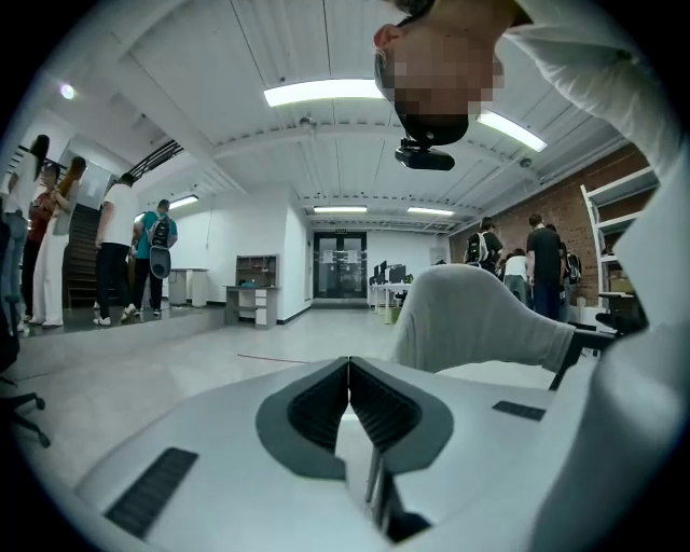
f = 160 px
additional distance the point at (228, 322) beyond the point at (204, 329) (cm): 54
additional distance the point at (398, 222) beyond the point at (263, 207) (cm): 144
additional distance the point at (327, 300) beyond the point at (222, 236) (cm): 157
